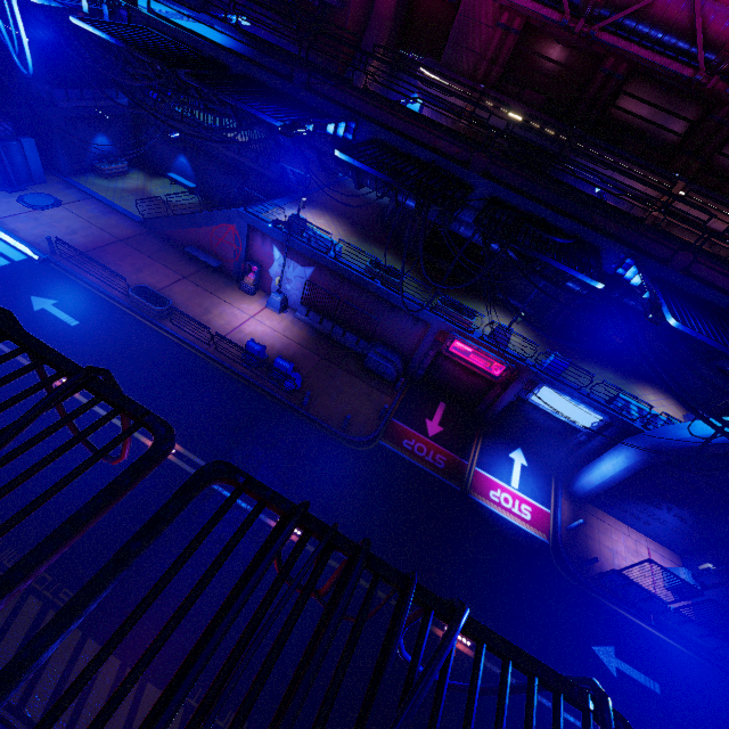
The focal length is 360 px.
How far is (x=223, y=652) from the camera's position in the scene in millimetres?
11391

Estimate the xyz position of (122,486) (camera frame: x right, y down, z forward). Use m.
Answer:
(-1.37, 0.69, 2.07)

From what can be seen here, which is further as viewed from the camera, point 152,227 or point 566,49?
point 152,227

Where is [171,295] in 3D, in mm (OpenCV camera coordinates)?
(-11132, -3973, 21016)

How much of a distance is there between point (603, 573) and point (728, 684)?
620 centimetres

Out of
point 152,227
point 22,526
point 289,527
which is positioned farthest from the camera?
point 152,227

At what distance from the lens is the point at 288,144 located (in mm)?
12961

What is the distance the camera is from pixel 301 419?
18.1 metres

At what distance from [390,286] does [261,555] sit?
742 inches

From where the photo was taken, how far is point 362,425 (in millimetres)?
18812

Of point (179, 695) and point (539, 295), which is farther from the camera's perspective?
point (539, 295)

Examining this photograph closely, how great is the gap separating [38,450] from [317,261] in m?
15.0

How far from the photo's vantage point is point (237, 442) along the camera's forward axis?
1630 cm

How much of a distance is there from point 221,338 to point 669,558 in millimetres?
25774

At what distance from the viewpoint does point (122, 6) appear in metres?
10.1

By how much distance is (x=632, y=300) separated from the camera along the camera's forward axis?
33.2 feet

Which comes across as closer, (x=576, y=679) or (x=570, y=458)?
(x=576, y=679)

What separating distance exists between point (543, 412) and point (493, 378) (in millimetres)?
3930

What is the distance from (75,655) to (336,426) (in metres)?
11.6

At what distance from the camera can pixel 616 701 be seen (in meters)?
13.8

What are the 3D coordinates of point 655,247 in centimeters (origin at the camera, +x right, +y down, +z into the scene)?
(811, -325, 1016)

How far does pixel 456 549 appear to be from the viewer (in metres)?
16.0

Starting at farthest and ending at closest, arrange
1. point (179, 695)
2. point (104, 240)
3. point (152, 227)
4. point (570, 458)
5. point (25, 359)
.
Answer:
point (152, 227), point (104, 240), point (570, 458), point (25, 359), point (179, 695)
